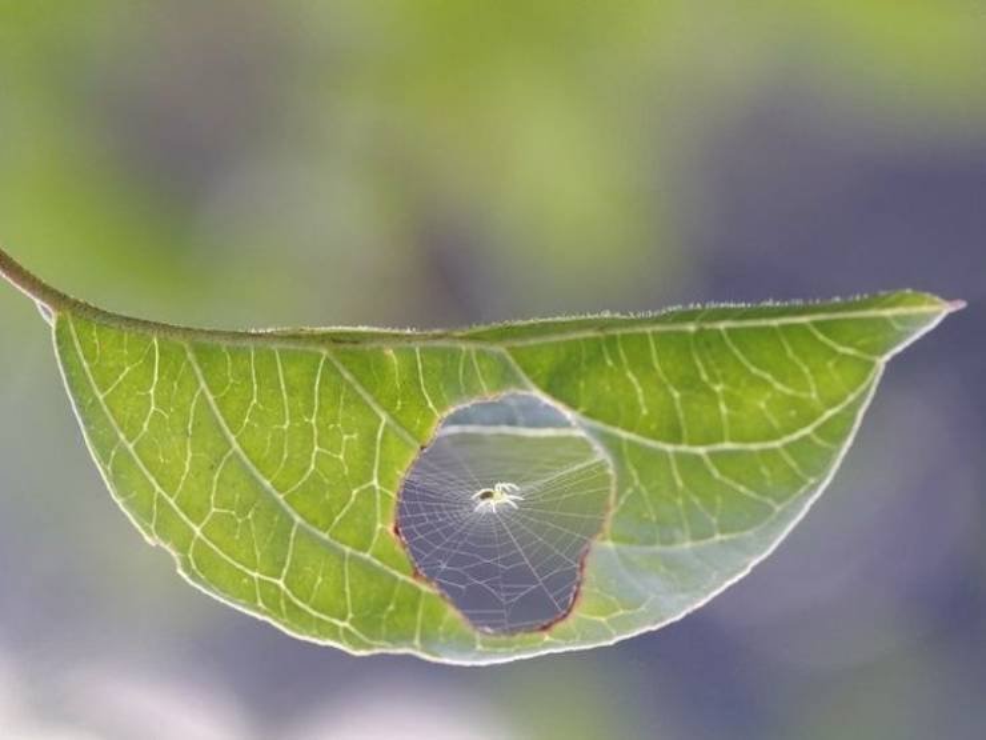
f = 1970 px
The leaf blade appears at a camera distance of 6.2 inches.
